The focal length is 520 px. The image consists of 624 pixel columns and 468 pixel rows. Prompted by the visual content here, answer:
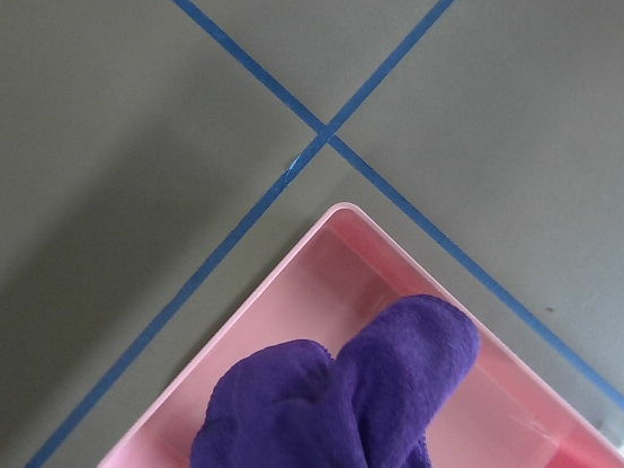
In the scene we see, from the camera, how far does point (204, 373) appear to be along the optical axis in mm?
430

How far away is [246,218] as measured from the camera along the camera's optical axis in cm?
44.1

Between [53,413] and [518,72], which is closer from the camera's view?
[53,413]

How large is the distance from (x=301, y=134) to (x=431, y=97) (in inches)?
4.84

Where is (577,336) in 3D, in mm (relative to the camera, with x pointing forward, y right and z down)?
(478, 248, 96)

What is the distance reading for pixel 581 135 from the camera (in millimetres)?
482

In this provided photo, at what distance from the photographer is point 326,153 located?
1.478 ft

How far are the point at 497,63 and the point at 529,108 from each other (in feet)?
0.168

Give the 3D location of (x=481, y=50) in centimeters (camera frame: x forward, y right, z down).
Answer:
(47.0, 15.4, -16.7)

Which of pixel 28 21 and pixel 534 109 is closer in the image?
pixel 28 21

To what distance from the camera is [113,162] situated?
42.8 cm

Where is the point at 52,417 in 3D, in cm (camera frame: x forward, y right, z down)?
(42.0, -20.7, 14.7)

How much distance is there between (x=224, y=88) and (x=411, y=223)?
198 mm

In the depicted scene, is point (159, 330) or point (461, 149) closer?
point (159, 330)

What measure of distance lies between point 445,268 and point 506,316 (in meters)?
0.073

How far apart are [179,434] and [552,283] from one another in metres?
0.355

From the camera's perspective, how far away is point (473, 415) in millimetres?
461

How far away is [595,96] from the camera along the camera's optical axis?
48.4 cm

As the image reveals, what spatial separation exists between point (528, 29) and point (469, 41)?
0.197ft

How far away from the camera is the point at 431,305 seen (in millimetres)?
208

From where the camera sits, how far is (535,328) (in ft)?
1.553
